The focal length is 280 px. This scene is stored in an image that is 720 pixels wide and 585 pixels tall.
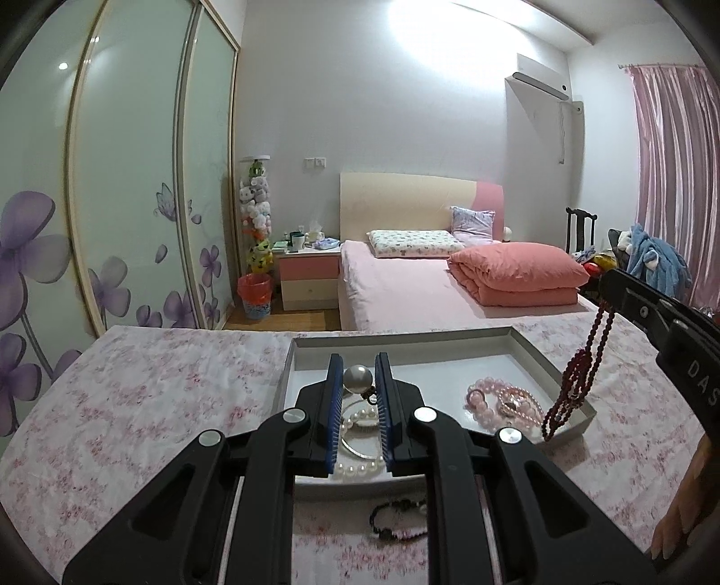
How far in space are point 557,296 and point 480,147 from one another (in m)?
1.615

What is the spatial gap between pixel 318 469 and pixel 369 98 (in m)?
2.439

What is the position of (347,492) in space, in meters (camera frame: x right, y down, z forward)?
(-0.009, 0.151, 0.170)

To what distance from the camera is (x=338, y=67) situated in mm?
1730

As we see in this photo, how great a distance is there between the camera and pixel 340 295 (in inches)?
71.60

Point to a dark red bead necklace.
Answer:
(581,378)

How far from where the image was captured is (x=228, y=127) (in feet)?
5.714

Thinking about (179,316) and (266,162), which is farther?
(266,162)

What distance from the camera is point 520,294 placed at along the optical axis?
1.180 m

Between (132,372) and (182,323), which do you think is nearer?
(132,372)

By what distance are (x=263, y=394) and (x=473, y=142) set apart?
2.570 m

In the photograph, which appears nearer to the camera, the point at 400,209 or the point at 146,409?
the point at 146,409

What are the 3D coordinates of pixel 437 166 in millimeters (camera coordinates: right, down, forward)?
(665, -1078, 2136)

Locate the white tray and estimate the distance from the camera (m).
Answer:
(457, 364), 0.352 m

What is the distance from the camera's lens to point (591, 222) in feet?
6.622

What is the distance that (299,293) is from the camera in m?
2.047

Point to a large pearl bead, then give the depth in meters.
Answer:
(358, 379), 0.118 meters

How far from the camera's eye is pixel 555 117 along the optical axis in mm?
2006

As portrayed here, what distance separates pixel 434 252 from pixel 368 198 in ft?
2.286

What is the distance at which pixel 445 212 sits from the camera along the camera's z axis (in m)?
2.206
